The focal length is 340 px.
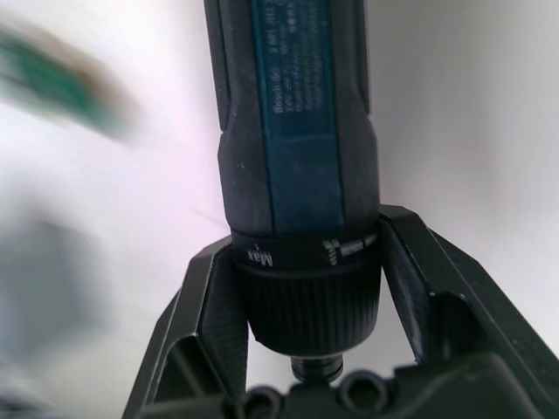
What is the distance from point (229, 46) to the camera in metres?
0.066

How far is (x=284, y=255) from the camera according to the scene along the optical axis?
0.072 meters

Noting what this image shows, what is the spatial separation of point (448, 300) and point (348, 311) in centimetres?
2.4

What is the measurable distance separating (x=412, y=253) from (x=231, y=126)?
0.146 feet

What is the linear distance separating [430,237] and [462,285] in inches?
0.48

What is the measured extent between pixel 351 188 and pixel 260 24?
0.116 ft

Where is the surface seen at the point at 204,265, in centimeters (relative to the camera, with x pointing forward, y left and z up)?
(7.8, 1.7, -1.3)

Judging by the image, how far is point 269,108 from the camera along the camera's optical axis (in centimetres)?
6.5

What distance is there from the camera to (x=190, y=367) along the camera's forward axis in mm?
62

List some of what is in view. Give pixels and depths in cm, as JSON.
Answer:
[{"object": "electric screwdriver", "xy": [301, 175], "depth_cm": 6.8}]

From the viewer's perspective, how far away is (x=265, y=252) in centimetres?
7.4

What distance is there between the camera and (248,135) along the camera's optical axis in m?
0.068

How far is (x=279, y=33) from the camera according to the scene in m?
0.062

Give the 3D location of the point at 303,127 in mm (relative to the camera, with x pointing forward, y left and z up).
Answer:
(65, -4, 15)

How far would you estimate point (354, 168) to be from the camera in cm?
6.9
